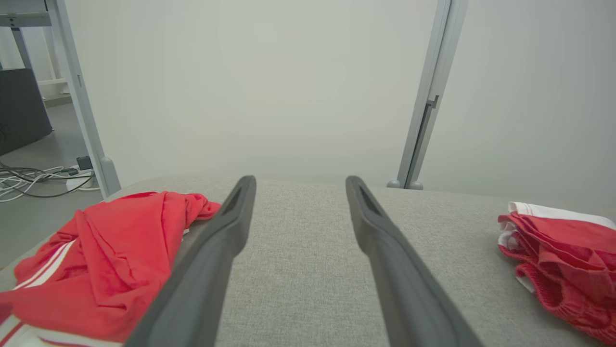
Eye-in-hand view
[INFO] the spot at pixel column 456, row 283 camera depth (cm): 24.0
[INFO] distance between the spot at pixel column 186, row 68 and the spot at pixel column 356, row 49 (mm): 460
